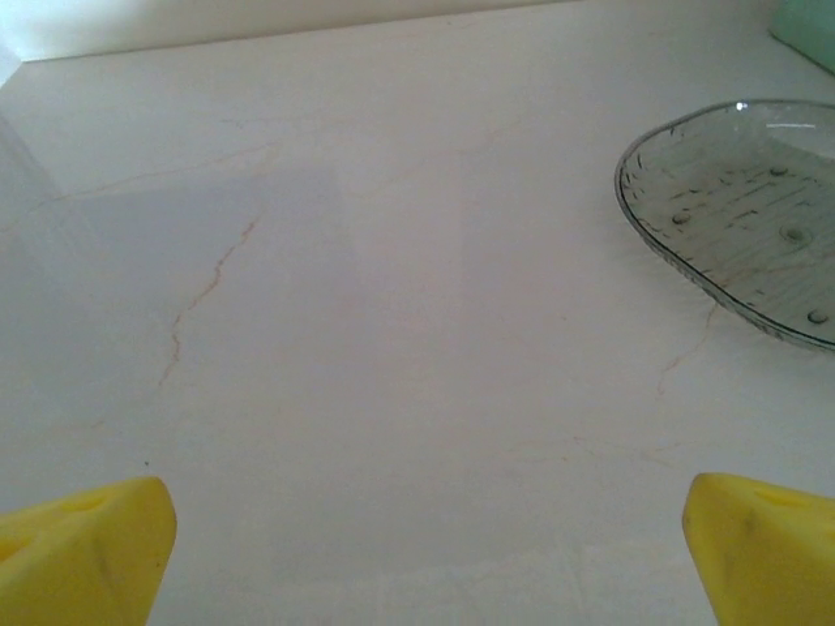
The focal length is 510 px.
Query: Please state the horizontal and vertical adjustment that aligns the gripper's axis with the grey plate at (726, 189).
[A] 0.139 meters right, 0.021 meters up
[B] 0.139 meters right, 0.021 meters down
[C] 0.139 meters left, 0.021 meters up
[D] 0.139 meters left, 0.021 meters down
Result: A
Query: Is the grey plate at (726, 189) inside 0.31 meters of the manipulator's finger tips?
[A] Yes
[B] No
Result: A
